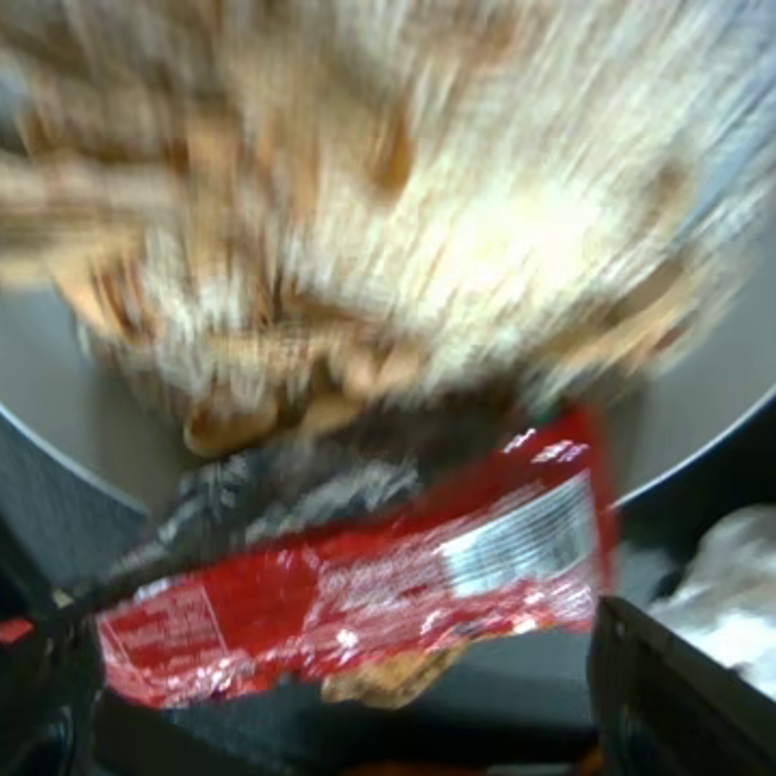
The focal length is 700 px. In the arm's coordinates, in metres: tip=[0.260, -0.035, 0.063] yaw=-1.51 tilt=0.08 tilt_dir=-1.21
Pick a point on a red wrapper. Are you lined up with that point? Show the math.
Red wrapper: pixel (481, 563)
Going straight down, the gripper lands at: (327, 440)
Error right in the picture ≈ 0.028 m
Error up in the picture ≈ -0.015 m
Picture right, in the arm's axes = (cos(yaw), sin(yaw)) = (cos(-1.51), sin(-1.51)) = (0.061, -0.998)
Picture up, in the arm's axes = (-sin(yaw), cos(yaw)) = (0.998, 0.061)
Move = error right · picture right + error up · picture up = 0.028 · (0.061, -0.998) + (-0.015) · (0.998, 0.061) = (-0.013, -0.029) m
New position = tip + move = (0.260, -0.035) + (-0.013, -0.029) = (0.247, -0.064) m
Length of the move = √((-0.013)² + (-0.029)²) = 0.032 m
Lined up (within 0.02 m)? 0.032 ≥ 0.02, so no
